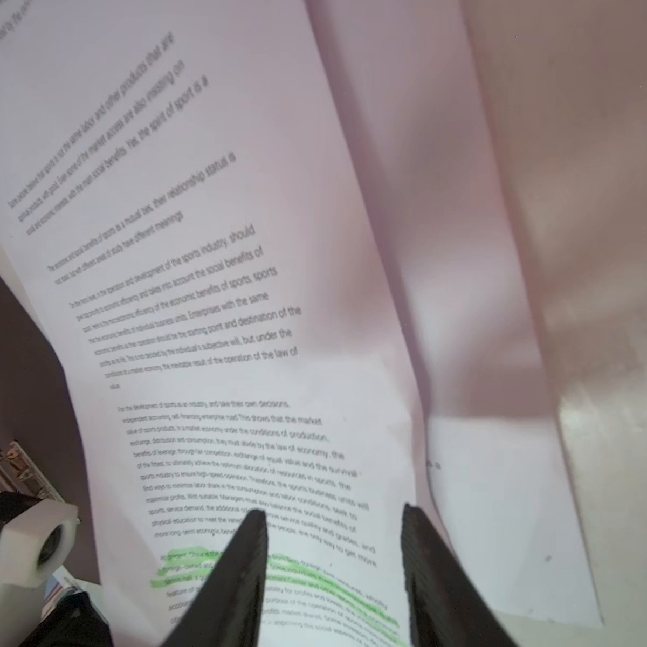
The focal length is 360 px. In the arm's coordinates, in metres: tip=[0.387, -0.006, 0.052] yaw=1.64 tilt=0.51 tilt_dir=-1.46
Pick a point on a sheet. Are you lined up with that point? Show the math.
Sheet: at (393, 48)
Spot straight below the gripper: (380, 429)
Gap right in the image ≈ -0.002 m
Gap up in the image ≈ 0.100 m
Image right, in the arm's axes = (cos(yaw), sin(yaw)) = (cos(1.64), sin(1.64)) = (-0.069, 0.998)
Image up, in the arm's axes = (-sin(yaw), cos(yaw)) = (-0.998, -0.069)
Move = gap right · image right + gap up · image up = -0.002 · (-0.069, 0.998) + 0.100 · (-0.998, -0.069) = (-0.100, -0.009) m
New position = tip + move = (0.387, -0.006) + (-0.100, -0.009) = (0.287, -0.015) m
Length of the move = √((-0.100)² + (-0.009)²) = 0.100 m
Lined up (within 0.02 m)? 0.100 ≥ 0.02, so no
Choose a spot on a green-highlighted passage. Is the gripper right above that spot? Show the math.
Green-highlighted passage: at (282, 567)
Spot straight below the gripper: (380, 429)
Gap right in the image ≈ -0.049 m
Gap up in the image ≈ -0.115 m
Image right, in the arm's axes = (cos(yaw), sin(yaw)) = (cos(1.64), sin(1.64)) = (-0.069, 0.998)
Image up, in the arm's axes = (-sin(yaw), cos(yaw)) = (-0.998, -0.069)
Move = gap right · image right + gap up · image up = -0.049 · (-0.069, 0.998) + (-0.115) · (-0.998, -0.069) = (0.118, -0.041) m
New position = tip + move = (0.387, -0.006) + (0.118, -0.041) = (0.505, -0.047) m
Length of the move = √(0.118² + (-0.041)²) = 0.125 m
Lined up (within 0.02 m)? 0.125 ≥ 0.02, so no
